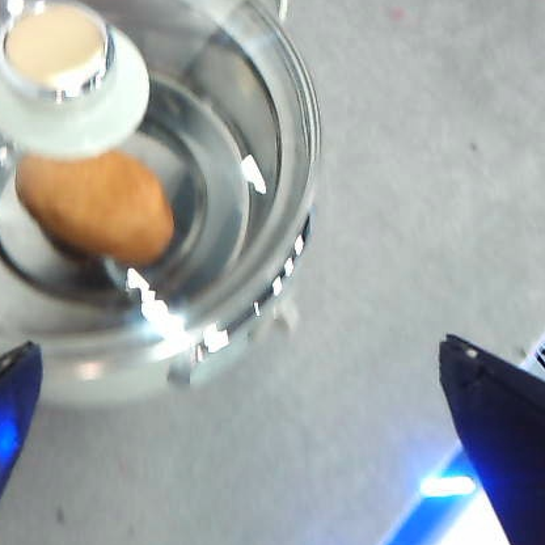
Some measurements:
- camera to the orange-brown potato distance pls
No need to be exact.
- Roughly 31 cm.
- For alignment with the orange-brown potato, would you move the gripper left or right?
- Left.
